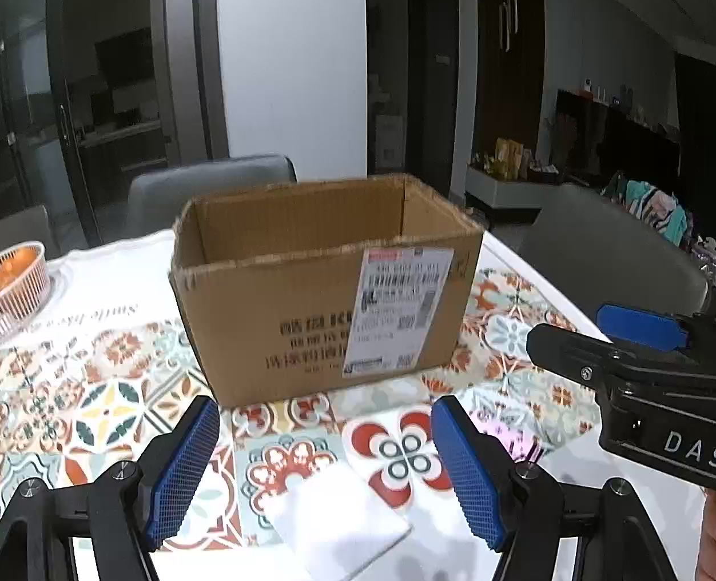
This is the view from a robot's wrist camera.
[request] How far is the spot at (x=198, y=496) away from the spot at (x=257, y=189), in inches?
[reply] approximately 11.1 in
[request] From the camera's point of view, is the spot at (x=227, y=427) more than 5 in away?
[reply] yes
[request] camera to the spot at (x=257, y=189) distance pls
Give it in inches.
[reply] approximately 12.9 in
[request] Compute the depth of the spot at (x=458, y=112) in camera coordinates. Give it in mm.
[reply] approximately 2458 mm
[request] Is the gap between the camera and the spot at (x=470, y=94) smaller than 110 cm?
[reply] no
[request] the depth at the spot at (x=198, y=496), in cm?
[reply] approximately 21.5 cm
